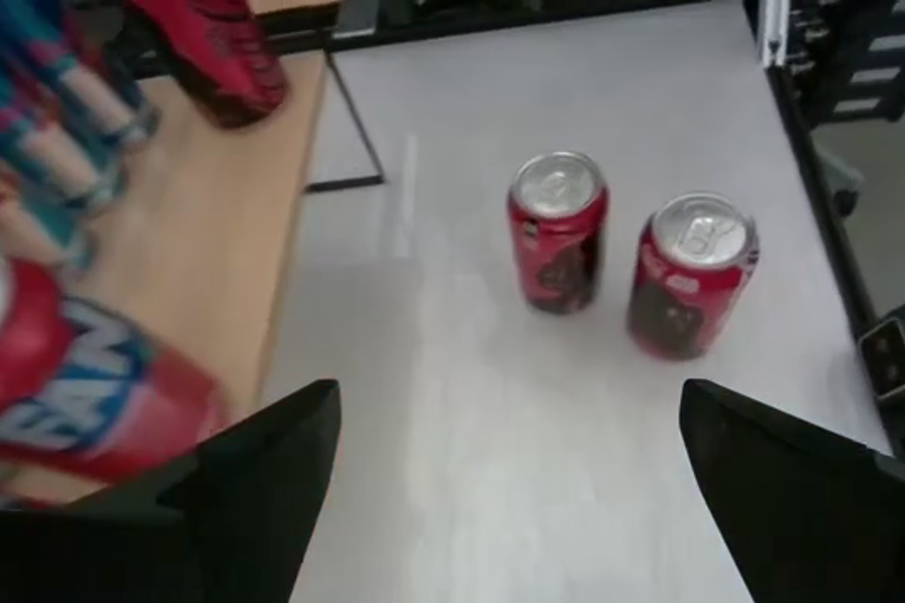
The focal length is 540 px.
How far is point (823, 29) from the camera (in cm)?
58.8
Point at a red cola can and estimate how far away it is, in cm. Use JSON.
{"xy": [557, 200], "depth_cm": 32.6}
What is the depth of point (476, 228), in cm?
47.9
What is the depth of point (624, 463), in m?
0.36
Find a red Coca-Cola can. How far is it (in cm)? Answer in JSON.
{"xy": [698, 252], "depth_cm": 29.4}
